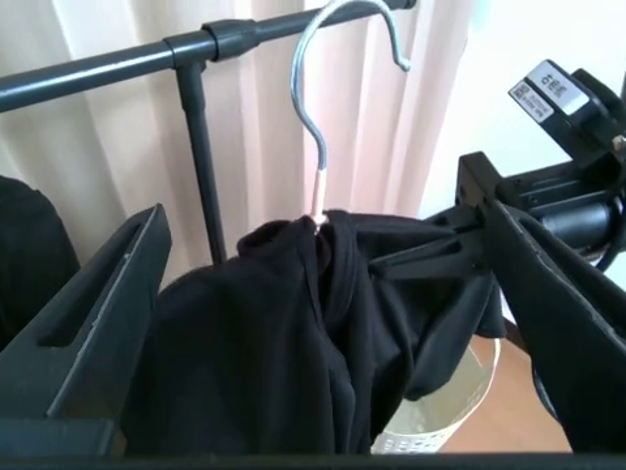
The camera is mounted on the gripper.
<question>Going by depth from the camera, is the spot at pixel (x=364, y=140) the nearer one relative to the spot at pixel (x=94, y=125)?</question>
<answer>no</answer>
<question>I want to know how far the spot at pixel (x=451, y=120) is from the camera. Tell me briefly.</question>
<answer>About 49.3 in.</answer>
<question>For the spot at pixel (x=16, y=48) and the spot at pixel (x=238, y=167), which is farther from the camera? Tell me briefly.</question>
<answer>The spot at pixel (x=238, y=167) is further away.</answer>
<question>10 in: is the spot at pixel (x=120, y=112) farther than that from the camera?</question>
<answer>yes</answer>
